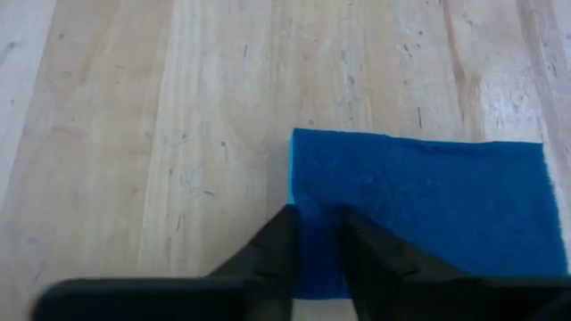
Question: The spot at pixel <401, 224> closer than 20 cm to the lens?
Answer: yes

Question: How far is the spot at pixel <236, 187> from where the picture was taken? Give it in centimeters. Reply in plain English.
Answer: The spot at pixel <236, 187> lies at roughly 10.6 cm from the camera.

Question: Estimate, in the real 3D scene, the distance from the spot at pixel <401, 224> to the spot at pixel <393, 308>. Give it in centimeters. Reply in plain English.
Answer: As the crow flies, the spot at pixel <401, 224> to the spot at pixel <393, 308> is 3.9 cm.

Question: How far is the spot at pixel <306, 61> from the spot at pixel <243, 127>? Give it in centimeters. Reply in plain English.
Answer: A straight line from the spot at pixel <306, 61> to the spot at pixel <243, 127> would be 3.9 cm long.

